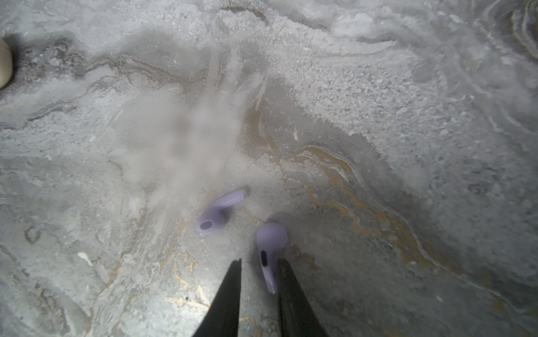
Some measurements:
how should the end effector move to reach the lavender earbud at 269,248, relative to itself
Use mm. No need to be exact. Right 7 mm, up 3 mm, forward 11 mm
